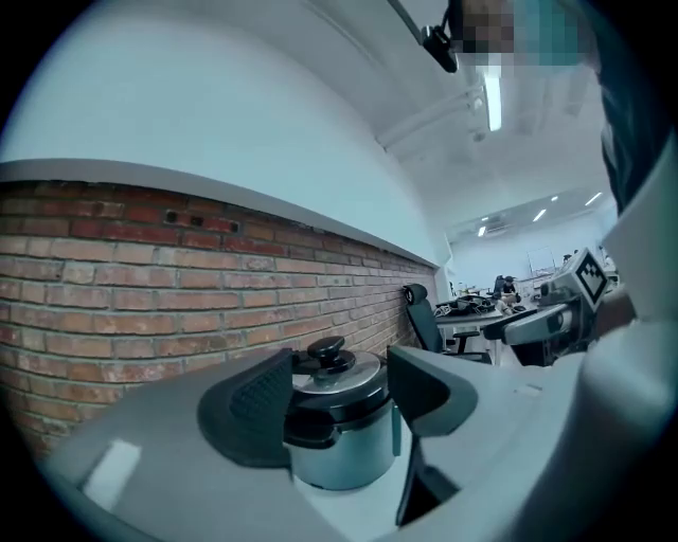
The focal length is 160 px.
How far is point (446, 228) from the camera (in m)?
2.496
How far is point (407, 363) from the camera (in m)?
0.065
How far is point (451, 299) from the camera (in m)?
2.569
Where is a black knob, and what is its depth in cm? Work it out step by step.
Pixel: (325, 348)
Edges: (308, 353), (339, 350)
Apparent span = √((339 - 308)² + (353 - 350)²) = 31 px
True span ≈ 5.6 cm
Distance from the camera = focal length · true span / apparent span = 160 · 5.6 / 31 = 28.9 cm
